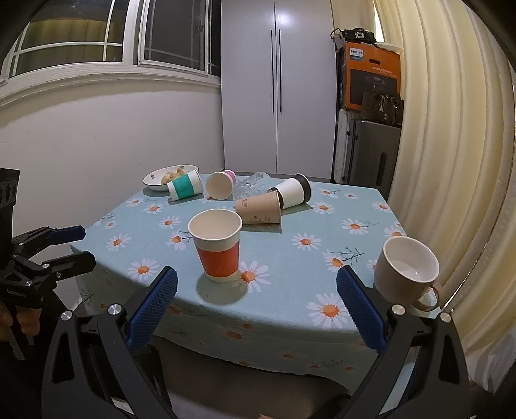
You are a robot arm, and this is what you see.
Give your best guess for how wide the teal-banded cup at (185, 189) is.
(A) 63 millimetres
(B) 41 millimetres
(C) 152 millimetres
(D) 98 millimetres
(A)
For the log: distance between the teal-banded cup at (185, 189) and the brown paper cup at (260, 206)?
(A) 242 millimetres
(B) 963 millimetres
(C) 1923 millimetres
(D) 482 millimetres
(A)
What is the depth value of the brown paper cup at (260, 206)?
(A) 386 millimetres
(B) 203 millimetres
(A)
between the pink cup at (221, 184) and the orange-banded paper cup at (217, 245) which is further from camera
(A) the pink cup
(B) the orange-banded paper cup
(A)
